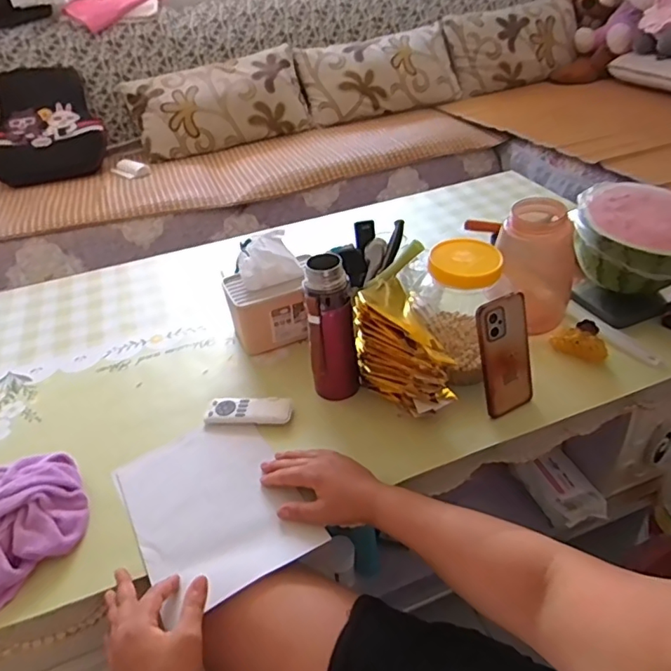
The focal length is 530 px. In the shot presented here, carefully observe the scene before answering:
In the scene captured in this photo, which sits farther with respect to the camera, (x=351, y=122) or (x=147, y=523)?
(x=351, y=122)

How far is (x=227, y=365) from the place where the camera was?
86.2 centimetres

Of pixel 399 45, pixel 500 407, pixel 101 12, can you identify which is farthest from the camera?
pixel 399 45

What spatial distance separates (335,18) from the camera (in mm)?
2204

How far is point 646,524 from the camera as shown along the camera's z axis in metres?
1.009

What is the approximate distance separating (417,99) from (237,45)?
74.9cm

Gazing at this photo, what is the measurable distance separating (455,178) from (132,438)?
4.820ft

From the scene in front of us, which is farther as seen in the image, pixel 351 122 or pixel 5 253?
pixel 351 122

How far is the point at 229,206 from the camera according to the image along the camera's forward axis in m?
1.607

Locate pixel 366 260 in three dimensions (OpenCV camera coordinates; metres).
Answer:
(0.052, -0.124, 0.875)

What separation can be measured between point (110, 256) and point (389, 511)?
4.165 feet

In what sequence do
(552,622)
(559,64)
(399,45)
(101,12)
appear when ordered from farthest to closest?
(559,64), (399,45), (101,12), (552,622)

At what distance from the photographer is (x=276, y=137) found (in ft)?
6.584

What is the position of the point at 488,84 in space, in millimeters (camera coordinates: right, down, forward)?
(656, -1079, 2265)

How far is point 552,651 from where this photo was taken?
443 mm

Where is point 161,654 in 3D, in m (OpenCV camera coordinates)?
(-0.151, 0.276, 0.457)

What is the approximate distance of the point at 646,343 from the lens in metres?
0.831

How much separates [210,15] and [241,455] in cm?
201.0

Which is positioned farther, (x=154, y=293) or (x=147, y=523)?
(x=154, y=293)

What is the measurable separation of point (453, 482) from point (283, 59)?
189.1 centimetres

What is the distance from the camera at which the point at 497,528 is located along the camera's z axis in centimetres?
52.0

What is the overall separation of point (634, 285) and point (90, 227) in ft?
4.456

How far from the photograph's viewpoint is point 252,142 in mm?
1968
